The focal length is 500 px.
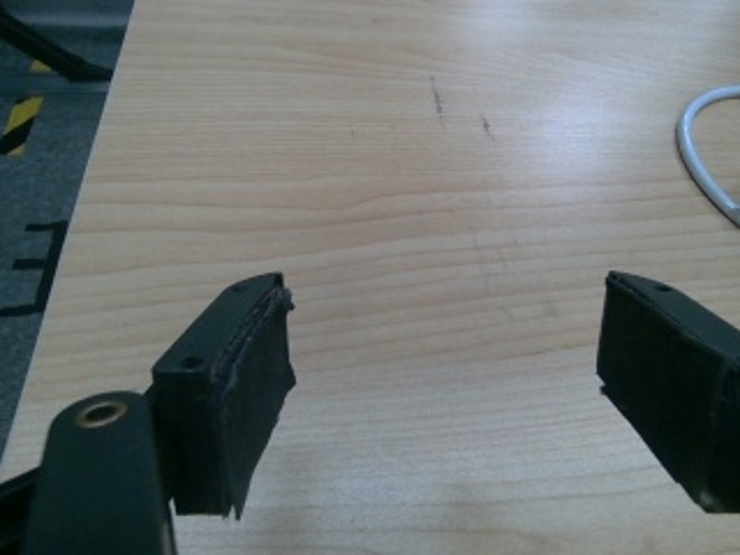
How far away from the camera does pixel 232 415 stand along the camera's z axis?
7.4 cm

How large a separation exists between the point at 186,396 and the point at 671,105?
283mm

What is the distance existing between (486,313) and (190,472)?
124 mm

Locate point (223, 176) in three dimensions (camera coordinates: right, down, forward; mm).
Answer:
(-59, -41, 205)

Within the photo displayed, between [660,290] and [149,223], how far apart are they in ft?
0.56

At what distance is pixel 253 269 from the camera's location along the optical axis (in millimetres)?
180

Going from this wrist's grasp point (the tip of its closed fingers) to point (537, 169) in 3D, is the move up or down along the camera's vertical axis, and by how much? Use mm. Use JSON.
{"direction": "up", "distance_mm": 50}

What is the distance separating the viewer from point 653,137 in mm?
239

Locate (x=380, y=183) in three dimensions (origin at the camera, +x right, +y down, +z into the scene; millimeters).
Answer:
(5, -39, 209)

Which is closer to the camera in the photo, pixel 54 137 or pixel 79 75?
pixel 54 137

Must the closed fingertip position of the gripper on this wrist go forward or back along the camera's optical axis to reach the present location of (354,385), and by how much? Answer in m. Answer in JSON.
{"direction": "forward", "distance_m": 0.047}

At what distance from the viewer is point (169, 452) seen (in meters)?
0.07

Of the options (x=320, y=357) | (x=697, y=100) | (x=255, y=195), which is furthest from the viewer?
(x=697, y=100)

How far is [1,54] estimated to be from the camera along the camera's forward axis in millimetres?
1440

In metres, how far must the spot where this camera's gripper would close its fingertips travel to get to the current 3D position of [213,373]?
0.06

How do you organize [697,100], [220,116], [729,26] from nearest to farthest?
[220,116], [697,100], [729,26]

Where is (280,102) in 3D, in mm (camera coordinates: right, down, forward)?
(-41, -81, 234)

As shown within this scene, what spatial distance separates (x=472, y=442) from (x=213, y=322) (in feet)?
0.32

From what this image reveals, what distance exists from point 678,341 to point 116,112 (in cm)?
23.2

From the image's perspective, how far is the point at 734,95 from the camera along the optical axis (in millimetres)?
263

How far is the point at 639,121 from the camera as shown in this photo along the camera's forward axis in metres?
0.25

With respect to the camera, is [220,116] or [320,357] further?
[220,116]

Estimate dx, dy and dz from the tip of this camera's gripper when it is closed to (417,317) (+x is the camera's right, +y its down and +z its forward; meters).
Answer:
(0.001, 0.012, 0.062)

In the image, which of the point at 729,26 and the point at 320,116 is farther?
the point at 729,26

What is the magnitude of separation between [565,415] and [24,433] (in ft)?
0.52

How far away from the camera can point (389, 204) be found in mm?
202

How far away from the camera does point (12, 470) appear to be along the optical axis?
0.14 meters
